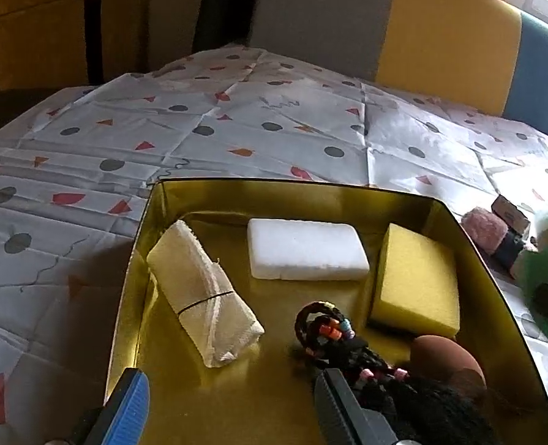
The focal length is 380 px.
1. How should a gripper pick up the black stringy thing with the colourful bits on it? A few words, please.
Gently, without snagging the strands
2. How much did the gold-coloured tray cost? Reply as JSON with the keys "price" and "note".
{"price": null, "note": "The price can't be told from the photo."}
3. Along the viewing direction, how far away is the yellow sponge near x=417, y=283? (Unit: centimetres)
28.3 centimetres
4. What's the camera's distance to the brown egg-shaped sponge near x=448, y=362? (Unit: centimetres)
21.6 centimetres
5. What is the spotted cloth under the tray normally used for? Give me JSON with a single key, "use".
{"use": "covering and protecting a table"}
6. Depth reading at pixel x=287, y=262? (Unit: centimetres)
29.3 centimetres
